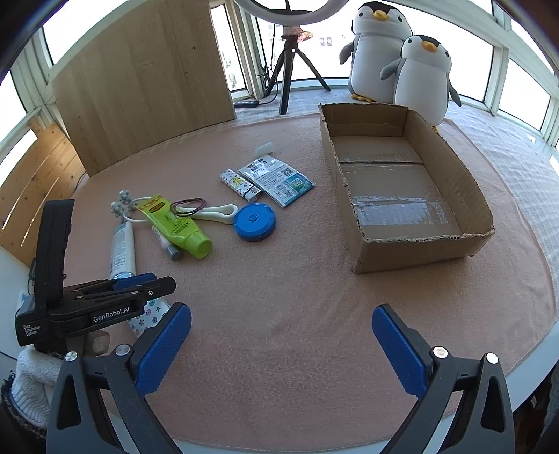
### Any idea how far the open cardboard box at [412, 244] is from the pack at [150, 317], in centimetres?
25.9 cm

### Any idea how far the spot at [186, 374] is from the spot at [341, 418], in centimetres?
15.5 cm

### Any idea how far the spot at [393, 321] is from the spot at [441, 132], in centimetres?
46.5 cm

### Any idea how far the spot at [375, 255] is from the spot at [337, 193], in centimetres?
10.5 cm

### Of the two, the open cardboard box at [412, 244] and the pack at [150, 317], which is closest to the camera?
The open cardboard box

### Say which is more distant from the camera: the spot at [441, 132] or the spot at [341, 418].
The spot at [441, 132]

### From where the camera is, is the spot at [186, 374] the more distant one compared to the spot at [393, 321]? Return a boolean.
True

